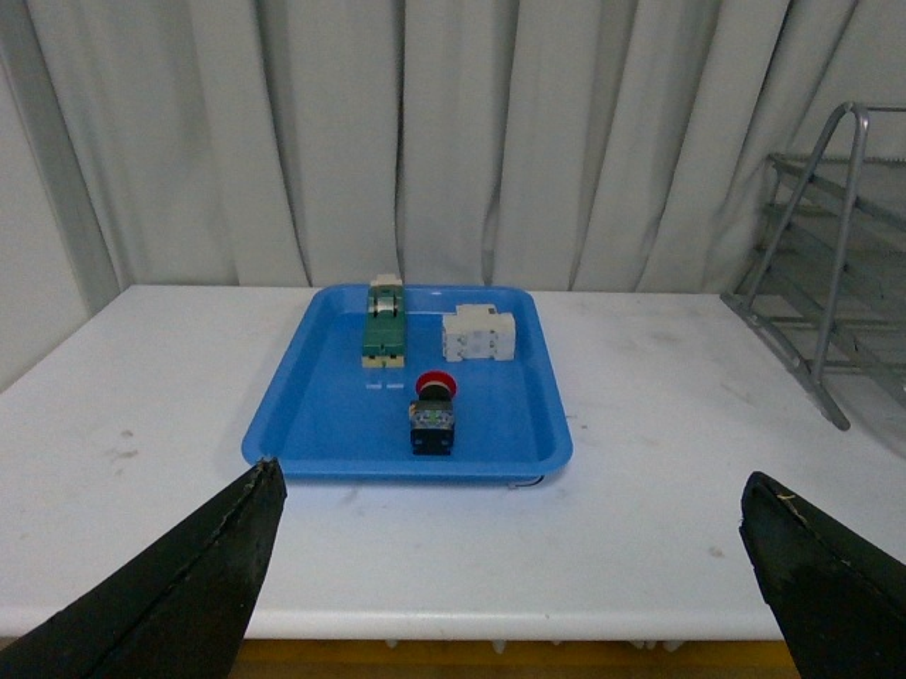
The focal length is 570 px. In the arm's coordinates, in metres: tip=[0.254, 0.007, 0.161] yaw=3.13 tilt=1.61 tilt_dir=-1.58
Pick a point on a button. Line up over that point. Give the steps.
Button: at (429, 416)
Where the gripper would land: below the image
Offset right in the image ≈ -0.022 m
Offset up in the image ≈ 0.320 m
Image right, in the arm's axes = (cos(yaw), sin(yaw)) = (cos(3.13), sin(3.13)) = (-1.000, 0.012)
Image up, in the arm's axes = (-sin(yaw), cos(yaw)) = (-0.012, -1.000)
Move = offset right * image right + offset up * image up = -0.022 * (-1.000, 0.012) + 0.320 * (-0.012, -1.000) = (0.018, -0.320) m
New position = tip + move = (0.254, 0.007) + (0.018, -0.320) = (0.272, -0.313) m
Length of the move = sqrt(0.018^2 + (-0.320)^2) = 0.321 m
Lined up already (within 0.02 m)? 0.321 >= 0.02, so no
